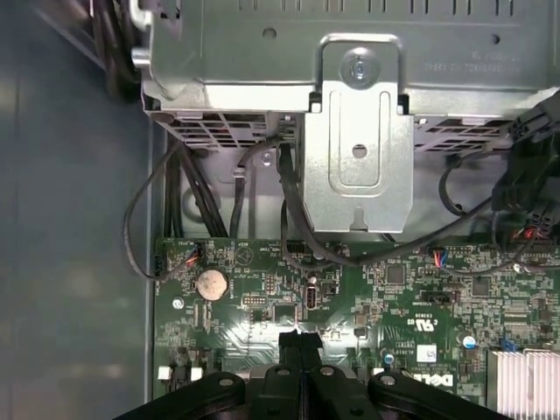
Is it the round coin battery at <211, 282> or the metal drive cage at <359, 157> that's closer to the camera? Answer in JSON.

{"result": "metal drive cage"}

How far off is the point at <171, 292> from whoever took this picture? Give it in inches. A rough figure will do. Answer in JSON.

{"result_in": 9}

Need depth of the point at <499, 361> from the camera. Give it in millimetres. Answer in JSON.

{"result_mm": 224}

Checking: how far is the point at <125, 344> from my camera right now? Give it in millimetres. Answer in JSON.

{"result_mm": 199}

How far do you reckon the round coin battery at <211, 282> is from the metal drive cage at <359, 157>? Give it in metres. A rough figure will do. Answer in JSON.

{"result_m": 0.13}

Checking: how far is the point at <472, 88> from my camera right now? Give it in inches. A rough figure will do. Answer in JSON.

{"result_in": 6}

